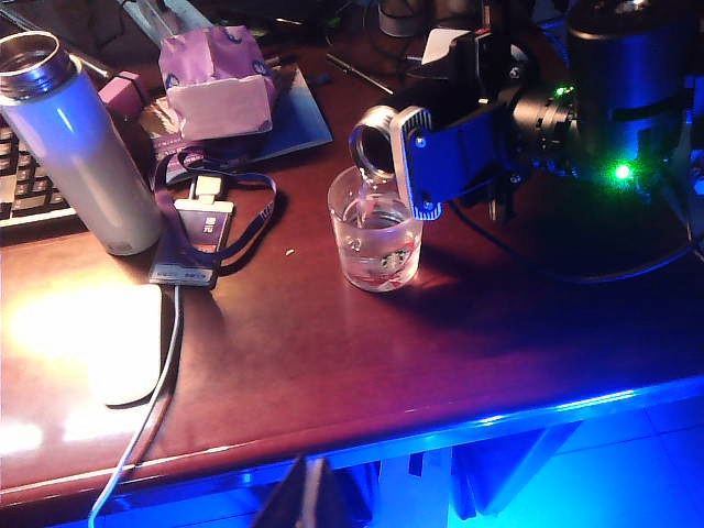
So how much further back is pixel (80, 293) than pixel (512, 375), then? 2.5 inches
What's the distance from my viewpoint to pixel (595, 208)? 19.5 inches
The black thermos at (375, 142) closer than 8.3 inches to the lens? no
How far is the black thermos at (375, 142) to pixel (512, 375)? 8.3 inches
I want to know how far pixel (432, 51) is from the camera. 24.5 inches
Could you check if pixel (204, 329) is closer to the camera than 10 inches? no
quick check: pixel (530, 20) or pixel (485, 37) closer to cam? pixel (485, 37)
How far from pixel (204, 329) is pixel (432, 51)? 17.1 inches
